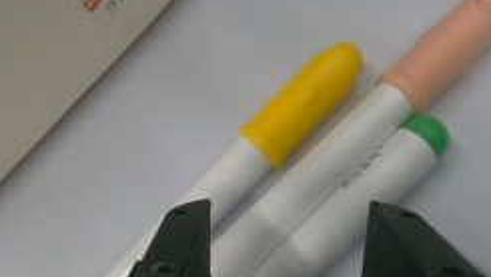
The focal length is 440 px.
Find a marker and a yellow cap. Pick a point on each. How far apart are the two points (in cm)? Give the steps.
Marker: at (397, 163), depth ≈ 12.7 cm
Yellow cap: at (307, 99), depth ≈ 13.7 cm
Difference across the image ≈ 3.3 cm
Depth difference = 13.7 - 12.7 = 1.0 cm
Distance = √(difference across the image² + depth difference²) = √(3.3² + 1.0²) = 3.4 cm
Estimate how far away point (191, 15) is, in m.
0.17
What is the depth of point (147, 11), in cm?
15.7
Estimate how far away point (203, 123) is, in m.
0.16
